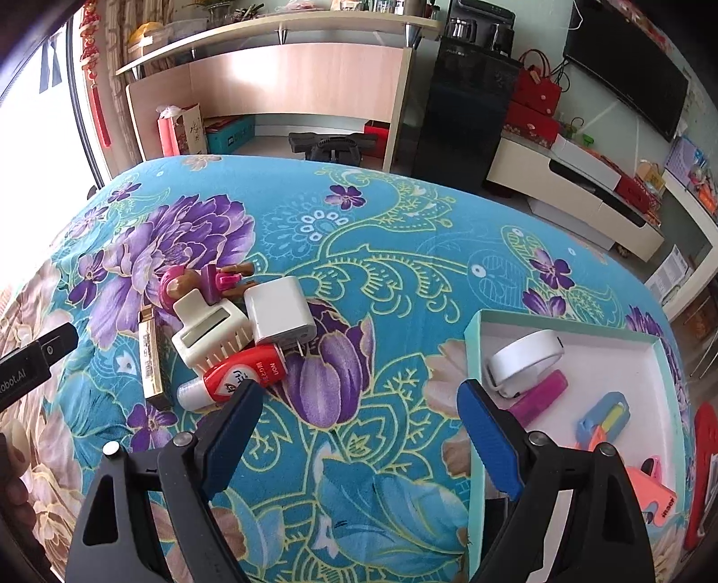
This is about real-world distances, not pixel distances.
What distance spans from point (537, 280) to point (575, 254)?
0.370 ft

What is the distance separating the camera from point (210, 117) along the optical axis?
1.15 meters

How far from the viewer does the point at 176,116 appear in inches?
32.08

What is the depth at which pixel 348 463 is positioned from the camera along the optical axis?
0.477 ft

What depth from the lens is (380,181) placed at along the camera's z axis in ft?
1.00

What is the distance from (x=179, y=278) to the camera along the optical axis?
0.537 ft

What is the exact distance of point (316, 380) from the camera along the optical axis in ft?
0.58

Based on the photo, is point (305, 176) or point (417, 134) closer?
point (305, 176)

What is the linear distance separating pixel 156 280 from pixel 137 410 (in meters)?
0.12

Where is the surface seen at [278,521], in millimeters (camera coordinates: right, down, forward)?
(-45, 122, 118)

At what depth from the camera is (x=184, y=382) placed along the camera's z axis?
0.16 meters

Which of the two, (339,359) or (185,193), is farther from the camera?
(185,193)

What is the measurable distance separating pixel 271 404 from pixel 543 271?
0.29 metres

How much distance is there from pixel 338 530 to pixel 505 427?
0.11 m

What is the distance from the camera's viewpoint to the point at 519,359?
0.492 ft

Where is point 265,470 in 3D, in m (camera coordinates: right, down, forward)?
(-0.055, 0.096, 0.137)

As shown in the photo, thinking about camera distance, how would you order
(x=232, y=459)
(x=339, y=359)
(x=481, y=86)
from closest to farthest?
(x=232, y=459), (x=339, y=359), (x=481, y=86)

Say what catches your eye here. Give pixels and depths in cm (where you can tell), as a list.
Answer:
- pink stick (538, 396): 16.5 cm
- black cabinet (462, 125): 88.1 cm
- white band (525, 358)
- white charger plug (281, 314): 17.5 cm
- red-and-white bottle (242, 374)
- low white TV stand (574, 197): 95.0 cm
